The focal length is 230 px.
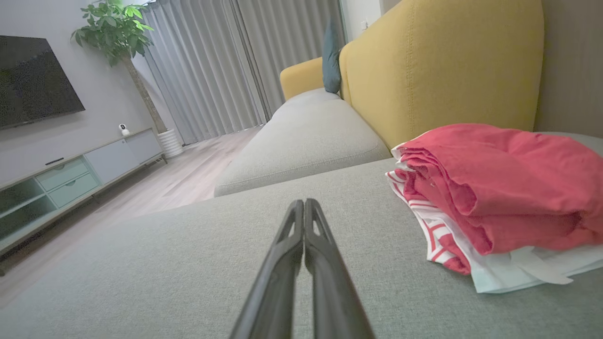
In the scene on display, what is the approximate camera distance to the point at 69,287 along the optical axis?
35.4 centimetres

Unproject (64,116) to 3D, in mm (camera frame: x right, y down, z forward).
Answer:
(-2316, -699, 2155)

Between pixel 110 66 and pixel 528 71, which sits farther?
pixel 110 66

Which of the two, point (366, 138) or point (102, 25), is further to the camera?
point (102, 25)

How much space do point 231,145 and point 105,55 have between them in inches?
71.45

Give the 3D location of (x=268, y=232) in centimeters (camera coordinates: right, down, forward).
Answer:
(-4.8, 6.2, 32.7)

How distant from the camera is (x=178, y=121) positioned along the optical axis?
12.555 feet

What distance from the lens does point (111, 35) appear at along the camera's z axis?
8.373 ft

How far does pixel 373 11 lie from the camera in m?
1.67

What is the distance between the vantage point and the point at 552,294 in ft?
0.55

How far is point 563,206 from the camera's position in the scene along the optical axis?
0.17 meters

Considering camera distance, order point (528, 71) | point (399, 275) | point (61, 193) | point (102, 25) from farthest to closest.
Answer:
point (102, 25) > point (61, 193) > point (528, 71) > point (399, 275)

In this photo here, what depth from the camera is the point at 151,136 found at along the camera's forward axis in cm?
280.7

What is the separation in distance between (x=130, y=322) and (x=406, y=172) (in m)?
0.37

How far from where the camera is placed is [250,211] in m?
0.40

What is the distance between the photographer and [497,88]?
0.48 m

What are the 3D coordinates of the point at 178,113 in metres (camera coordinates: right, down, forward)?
(-2.022, -1.230, 3.772)

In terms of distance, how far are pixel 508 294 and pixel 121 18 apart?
3.90 meters

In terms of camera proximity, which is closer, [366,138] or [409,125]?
[409,125]

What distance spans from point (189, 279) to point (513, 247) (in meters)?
0.33

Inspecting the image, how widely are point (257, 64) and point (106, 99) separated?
77.77 inches

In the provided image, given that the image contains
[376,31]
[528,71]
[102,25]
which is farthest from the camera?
[102,25]

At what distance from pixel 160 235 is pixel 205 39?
3822 mm
